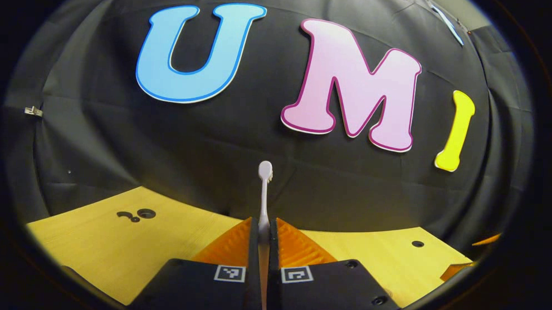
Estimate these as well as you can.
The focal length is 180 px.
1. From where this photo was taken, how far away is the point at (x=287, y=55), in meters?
0.33m
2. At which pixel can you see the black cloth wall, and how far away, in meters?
(x=133, y=148), 0.39m
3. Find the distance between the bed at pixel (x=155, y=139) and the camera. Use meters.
I can't spot any bed.
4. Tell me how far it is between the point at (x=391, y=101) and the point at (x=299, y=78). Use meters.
0.23m
